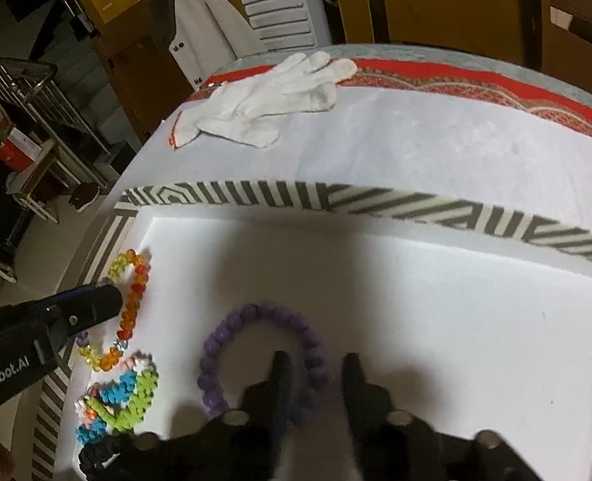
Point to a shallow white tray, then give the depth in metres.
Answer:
(471, 224), 0.121 metres

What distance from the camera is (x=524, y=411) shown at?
0.286 ft

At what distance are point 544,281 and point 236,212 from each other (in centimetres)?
18.0

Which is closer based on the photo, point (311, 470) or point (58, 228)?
point (311, 470)

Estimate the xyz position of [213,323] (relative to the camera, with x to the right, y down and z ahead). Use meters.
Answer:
(-0.045, 0.044, 0.152)

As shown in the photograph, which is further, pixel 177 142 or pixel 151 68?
pixel 151 68

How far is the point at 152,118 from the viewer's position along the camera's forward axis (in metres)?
0.836

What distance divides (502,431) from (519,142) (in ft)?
0.657

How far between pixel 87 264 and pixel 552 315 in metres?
0.276

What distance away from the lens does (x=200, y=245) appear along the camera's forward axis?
184 millimetres

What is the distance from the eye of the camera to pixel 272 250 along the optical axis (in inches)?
6.56

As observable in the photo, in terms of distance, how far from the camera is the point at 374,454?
0.062m

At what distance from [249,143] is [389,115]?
0.370ft

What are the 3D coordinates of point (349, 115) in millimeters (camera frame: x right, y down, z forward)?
(41, -103, 225)

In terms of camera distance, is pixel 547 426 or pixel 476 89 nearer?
pixel 547 426

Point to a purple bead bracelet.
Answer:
(252, 314)

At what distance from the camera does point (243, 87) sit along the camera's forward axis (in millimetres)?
280

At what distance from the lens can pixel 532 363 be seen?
3.83 inches

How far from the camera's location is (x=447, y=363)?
11.1cm
